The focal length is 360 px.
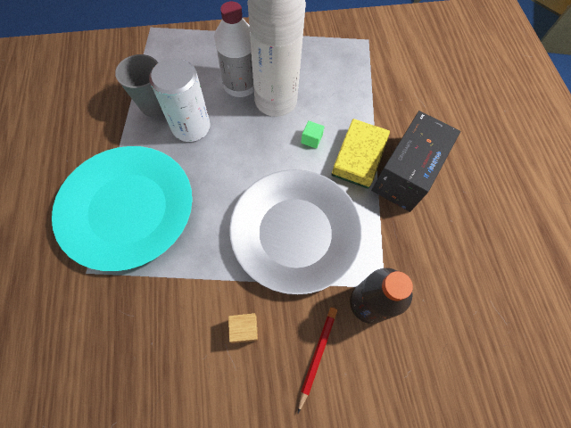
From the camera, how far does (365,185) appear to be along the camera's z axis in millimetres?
570

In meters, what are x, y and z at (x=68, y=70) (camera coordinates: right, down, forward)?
(-0.396, -0.261, 0.649)

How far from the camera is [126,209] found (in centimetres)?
54.4

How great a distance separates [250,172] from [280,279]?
186 mm

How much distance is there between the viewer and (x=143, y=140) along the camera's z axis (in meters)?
0.597

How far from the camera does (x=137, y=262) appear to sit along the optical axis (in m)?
0.499

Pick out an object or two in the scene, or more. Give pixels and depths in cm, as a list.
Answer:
- bottle [235,51]: 54.3 cm
- pencil [317,357]: 46.6 cm
- plate [295,232]: 53.8 cm
- block [243,328]: 45.3 cm

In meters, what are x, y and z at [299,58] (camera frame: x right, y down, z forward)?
(0.021, -0.233, 0.532)

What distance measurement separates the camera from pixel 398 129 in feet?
2.037

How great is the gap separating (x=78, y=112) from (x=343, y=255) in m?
0.510

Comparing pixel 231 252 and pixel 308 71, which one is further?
pixel 308 71

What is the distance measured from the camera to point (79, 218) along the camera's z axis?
0.532 m

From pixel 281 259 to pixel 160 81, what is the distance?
0.302 m

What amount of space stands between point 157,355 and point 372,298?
0.953 feet

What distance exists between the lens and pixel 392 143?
610 mm

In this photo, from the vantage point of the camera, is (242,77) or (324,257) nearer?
(324,257)

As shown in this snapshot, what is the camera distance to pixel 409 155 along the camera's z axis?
0.515m
